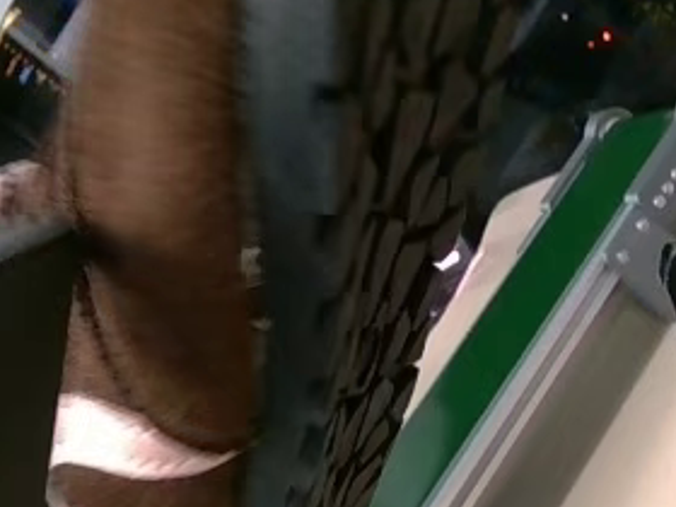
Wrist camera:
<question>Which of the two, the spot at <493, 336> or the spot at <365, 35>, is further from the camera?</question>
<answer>the spot at <493, 336></answer>
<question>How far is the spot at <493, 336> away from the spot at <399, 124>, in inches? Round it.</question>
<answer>around 17 in</answer>
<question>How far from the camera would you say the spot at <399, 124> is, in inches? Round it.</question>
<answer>around 4 in</answer>
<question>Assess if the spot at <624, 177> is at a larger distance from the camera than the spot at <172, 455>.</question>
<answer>yes</answer>
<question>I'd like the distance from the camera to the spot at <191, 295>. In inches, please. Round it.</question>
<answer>around 4 in</answer>
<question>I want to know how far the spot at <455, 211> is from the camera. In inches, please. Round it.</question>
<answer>around 5 in</answer>
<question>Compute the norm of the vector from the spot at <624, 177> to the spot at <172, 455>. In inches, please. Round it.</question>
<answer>around 18 in</answer>
